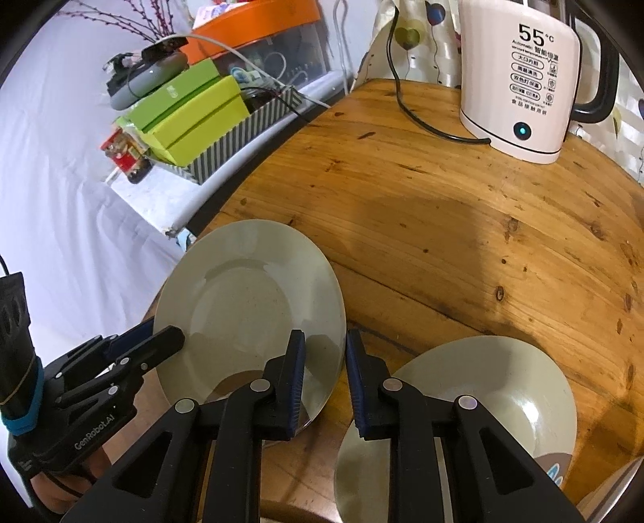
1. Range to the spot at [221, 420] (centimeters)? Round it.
6 cm
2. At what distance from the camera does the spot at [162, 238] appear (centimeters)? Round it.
91 cm
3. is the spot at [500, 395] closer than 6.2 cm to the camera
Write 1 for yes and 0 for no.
0
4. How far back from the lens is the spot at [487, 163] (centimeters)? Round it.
19 cm
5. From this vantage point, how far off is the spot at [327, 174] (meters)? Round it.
0.23 m
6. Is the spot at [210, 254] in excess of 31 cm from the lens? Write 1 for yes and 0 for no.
0
